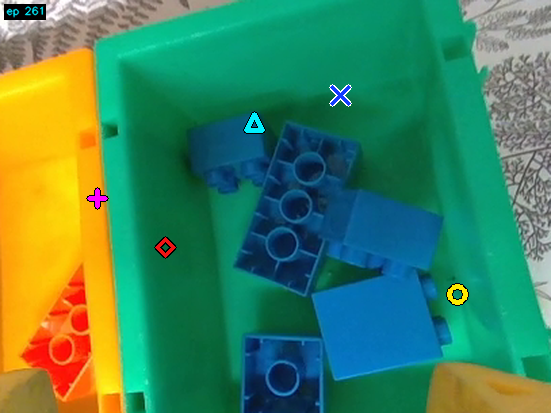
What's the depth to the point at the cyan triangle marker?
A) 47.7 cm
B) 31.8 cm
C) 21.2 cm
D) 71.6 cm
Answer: C
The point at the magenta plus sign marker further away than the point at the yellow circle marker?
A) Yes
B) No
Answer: B
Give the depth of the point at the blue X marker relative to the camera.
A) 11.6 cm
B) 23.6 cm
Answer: B
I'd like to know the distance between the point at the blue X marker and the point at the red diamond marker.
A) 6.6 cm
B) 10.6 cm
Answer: B
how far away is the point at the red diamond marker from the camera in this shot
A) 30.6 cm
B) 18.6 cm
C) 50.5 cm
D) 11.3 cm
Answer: B
